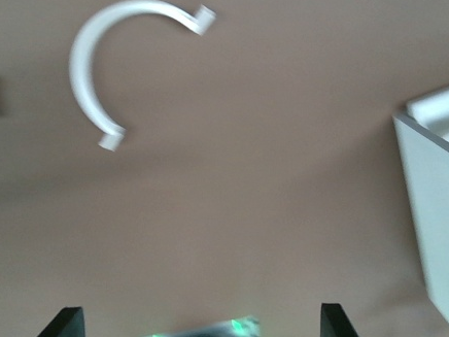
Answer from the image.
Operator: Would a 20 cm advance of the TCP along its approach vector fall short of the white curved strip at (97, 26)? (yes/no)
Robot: Yes
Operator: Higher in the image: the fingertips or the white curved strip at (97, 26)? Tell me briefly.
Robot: The white curved strip at (97, 26) is higher in the image.
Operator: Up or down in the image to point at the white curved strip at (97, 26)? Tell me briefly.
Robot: I'd say up.
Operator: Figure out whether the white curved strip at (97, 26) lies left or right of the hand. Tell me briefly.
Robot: Should be left.
